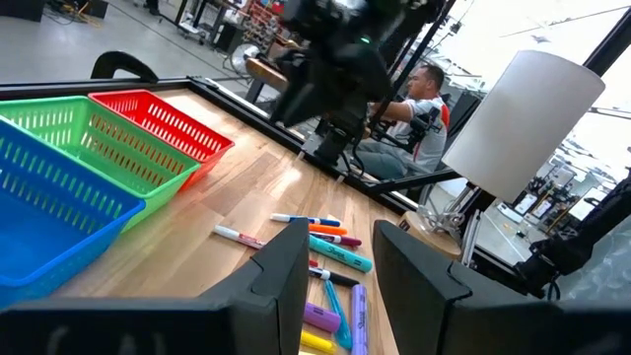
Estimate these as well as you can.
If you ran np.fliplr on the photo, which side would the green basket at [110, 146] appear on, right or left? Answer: right
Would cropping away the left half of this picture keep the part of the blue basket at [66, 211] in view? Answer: no
